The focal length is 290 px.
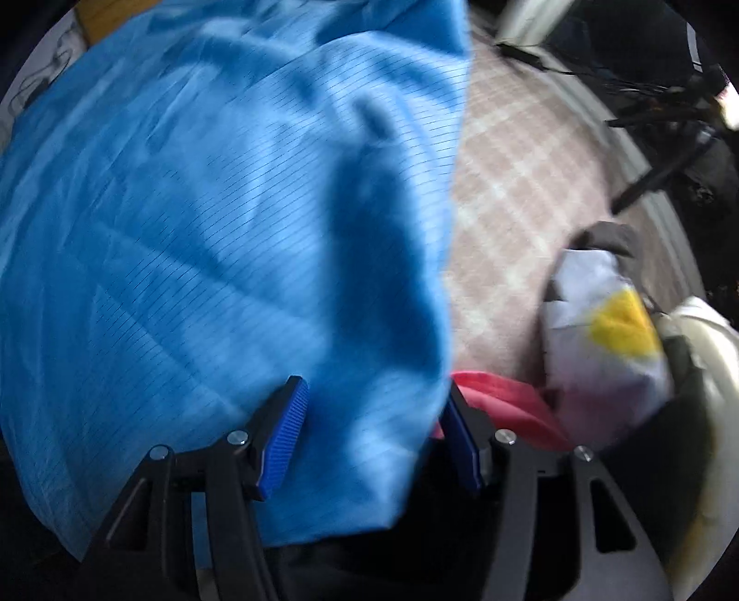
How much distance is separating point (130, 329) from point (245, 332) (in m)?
0.067

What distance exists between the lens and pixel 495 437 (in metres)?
0.069

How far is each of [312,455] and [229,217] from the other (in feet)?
0.337

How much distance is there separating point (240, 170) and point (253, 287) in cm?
5.4

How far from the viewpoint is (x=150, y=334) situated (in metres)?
0.103

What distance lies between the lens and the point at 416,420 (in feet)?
0.301

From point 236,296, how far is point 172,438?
73 millimetres

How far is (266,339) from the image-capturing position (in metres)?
0.108

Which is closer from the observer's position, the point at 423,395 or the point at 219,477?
the point at 219,477

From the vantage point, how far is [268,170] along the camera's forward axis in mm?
110

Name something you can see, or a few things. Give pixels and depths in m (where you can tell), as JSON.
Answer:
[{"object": "red cloth", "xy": [504, 403]}, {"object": "pink checked bed cover", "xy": [523, 186], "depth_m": 0.152}]

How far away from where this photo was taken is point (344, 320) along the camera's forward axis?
0.111m

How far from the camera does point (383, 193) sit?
10.5 cm

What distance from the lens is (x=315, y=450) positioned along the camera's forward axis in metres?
0.096

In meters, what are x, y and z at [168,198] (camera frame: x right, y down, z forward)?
(-0.099, -0.054, 0.105)

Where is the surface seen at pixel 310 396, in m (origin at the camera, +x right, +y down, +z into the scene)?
(-0.024, 0.034, 0.106)

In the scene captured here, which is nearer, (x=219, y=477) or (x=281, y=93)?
(x=219, y=477)
